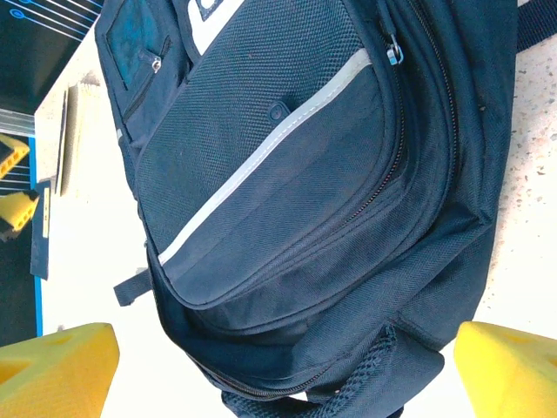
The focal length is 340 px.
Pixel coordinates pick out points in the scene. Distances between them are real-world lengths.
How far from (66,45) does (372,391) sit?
0.702 meters

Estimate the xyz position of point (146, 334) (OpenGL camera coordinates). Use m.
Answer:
(-0.160, -0.151, -0.404)

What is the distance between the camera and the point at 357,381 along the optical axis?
17.4cm

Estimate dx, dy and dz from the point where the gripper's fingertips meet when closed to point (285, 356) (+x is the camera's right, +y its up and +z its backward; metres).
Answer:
(0.002, -0.056, -0.115)

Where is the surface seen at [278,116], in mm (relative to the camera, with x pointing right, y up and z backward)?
(-1, 48, -176)

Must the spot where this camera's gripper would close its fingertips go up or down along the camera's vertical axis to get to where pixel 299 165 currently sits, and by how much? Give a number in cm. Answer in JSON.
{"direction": "up", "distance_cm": 5.7}

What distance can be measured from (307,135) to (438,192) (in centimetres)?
6.5

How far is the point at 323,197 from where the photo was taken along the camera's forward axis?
0.166 m

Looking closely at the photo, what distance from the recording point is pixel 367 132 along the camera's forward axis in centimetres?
14.9

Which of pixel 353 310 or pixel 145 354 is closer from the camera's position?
pixel 353 310

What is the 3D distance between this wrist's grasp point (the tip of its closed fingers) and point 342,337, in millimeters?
92

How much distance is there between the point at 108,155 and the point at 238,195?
0.373 metres

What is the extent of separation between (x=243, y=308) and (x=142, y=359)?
24.7 centimetres

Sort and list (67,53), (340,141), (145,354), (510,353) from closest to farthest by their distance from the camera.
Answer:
(510,353) → (340,141) → (145,354) → (67,53)

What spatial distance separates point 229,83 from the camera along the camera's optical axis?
0.662 ft

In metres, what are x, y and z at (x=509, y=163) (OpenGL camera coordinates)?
(0.121, 0.024, -0.178)

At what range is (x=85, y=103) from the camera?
552mm

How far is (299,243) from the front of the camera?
0.590ft

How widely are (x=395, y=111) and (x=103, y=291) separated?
0.486 meters

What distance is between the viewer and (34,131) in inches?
30.00

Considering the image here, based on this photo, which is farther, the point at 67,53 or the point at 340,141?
the point at 67,53

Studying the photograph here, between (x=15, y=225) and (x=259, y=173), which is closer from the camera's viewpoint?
(x=259, y=173)

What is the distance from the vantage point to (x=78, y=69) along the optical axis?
1.886 ft

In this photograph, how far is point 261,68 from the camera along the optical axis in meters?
0.184

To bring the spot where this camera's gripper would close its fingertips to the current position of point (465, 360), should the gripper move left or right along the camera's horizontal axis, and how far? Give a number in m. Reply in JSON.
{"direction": "right", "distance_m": 0.048}

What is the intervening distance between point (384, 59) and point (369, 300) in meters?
0.111

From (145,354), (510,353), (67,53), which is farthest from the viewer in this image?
(67,53)
